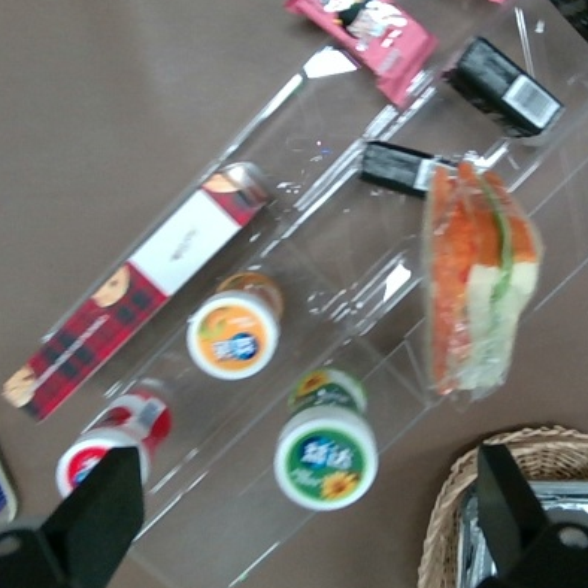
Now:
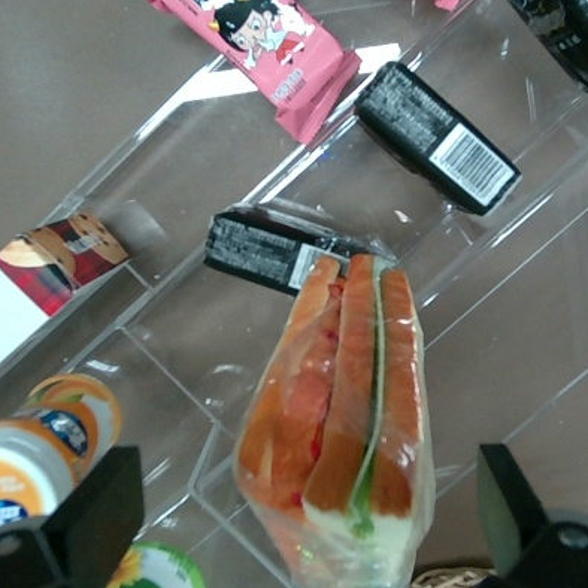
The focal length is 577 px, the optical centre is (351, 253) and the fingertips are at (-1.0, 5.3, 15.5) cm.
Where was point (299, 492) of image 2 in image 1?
[471, 262]
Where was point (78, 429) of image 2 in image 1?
[268, 298]
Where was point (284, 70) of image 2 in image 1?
[386, 51]
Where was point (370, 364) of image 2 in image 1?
[491, 212]
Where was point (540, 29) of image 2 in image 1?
[569, 11]
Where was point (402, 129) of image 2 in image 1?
[485, 80]
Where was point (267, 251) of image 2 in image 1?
[401, 164]
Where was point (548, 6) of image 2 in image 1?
out of view
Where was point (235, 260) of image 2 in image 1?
[380, 172]
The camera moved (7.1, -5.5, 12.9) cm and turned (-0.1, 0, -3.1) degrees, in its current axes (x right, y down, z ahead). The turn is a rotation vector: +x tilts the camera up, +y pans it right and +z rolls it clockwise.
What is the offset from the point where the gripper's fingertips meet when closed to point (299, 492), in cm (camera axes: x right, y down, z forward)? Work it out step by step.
Match in image 1: (471, 262)
Lens distortion: small
Corrected for the turn = (471, 262) rotated by (0.1, 0, 3.1) degrees = (470, 267)
Parallax in y = 267 - 492 = -225 px
Pixels from centre = 267 - 253 = 14 px
Depth = (focal length * move down - pixels from centre * move ahead) / parallax = (577 * (-5.5) - 14 * 12.9) / (-225) = (-3173.5 - 180.6) / (-225) = -3354.1 / (-225) = 14.9 cm
Right of the camera = (x - centre x) * depth / focal length = (299 - 351) * 14.9 / 577 = -1.3 cm
Down from the camera = (y - centre y) * depth / focal length = (492 - 253) * 14.9 / 577 = 6.2 cm
Offset = (right, down, depth) - fingertips = (-1.3, 6.2, 14.9) - (-1.0, 5.3, 15.5) = (-0.3, 0.9, -0.6) cm
Would closing now pinch that exact spot? yes
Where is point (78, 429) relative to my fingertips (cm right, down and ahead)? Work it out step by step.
Match in image 1: (268, 298)
Lens distortion: small
Corrected for the turn = (268, 298) rotated by (0.1, 0, 3.1) degrees = (266, 292)
Parallax in x = 266 - 78 = 188 px
Pixels from centre = 266 - 351 = -85 px
Depth = (focal length * move right - pixels from centre * move ahead) / parallax = (577 * 7.1 - (-85) * 12.9) / 188 = (4096.7 - (-1096.5)) / 188 = 5193.2 / 188 = 27.6 cm
Right of the camera = (x - centre x) * depth / focal length = (78 - 351) * 27.6 / 577 = -13.1 cm
Down from the camera = (y - centre y) * depth / focal length = (429 - 253) * 27.6 / 577 = 8.4 cm
Offset = (right, down, depth) - fingertips = (-13.1, 8.4, 27.6) - (-1.0, 5.3, 15.5) = (-12.1, 3.1, 12.1) cm
Would closing now pinch that exact spot? no
